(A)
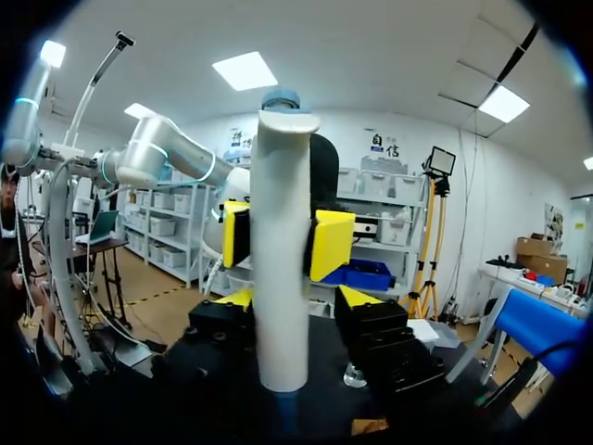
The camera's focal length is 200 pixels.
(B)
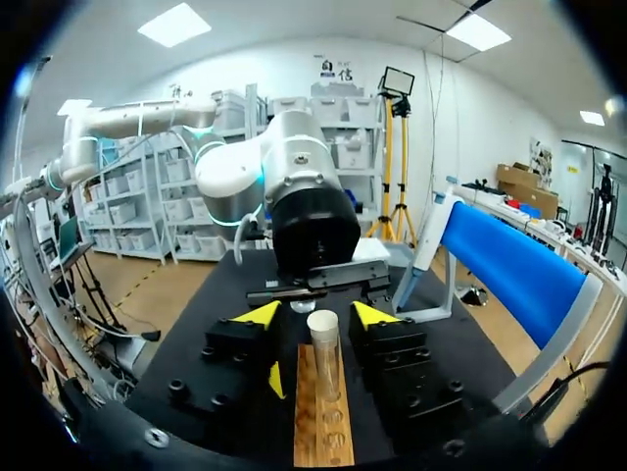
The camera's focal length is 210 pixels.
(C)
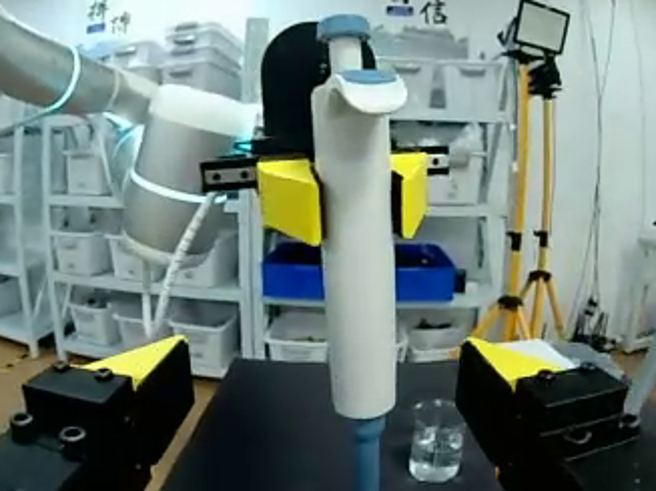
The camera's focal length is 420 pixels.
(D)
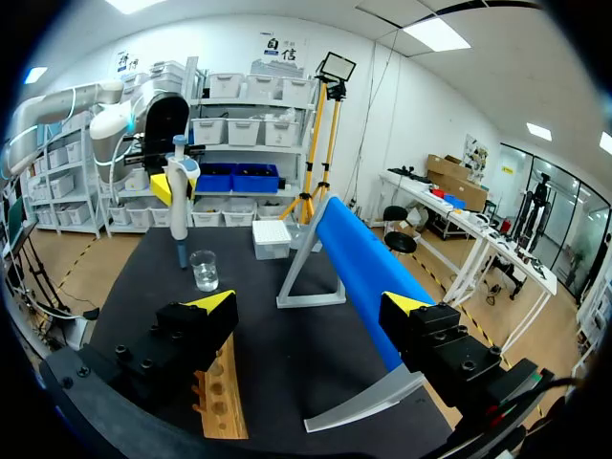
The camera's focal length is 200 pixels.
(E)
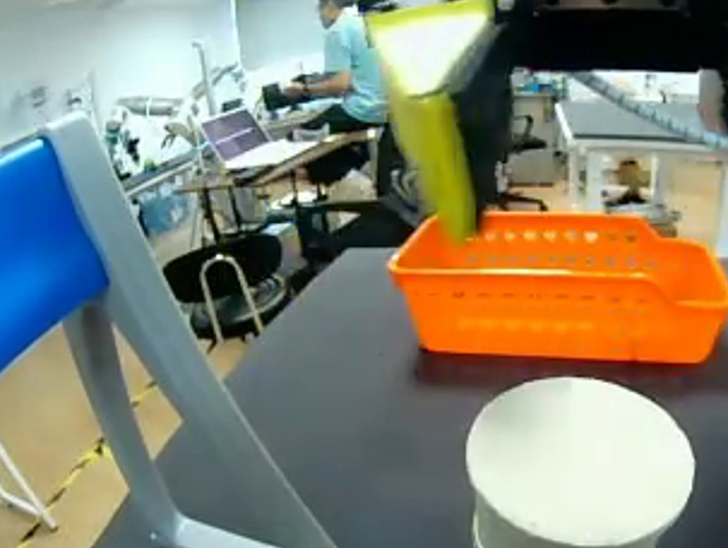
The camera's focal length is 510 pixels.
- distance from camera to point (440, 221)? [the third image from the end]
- About 7.7 ft
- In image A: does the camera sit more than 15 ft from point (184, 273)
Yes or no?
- No
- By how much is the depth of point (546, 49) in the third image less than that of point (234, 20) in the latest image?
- 14.0 ft
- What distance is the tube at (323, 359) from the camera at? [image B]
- About 0.5 ft
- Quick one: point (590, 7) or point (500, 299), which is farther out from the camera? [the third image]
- Point (590, 7)
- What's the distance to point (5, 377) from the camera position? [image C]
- About 5.7 ft
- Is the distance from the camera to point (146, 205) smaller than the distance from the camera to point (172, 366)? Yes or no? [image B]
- No
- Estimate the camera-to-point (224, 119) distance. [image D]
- About 4.6 ft
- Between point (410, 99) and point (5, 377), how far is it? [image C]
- About 8.3 ft
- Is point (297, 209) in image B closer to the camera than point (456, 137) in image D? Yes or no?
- Yes
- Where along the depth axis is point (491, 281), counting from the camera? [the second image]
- About 0.5 ft
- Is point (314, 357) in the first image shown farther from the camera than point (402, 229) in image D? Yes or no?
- No
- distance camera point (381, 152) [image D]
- About 8.4 ft
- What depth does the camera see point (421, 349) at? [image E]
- About 1.5 ft
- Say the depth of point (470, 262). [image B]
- About 0.6 ft
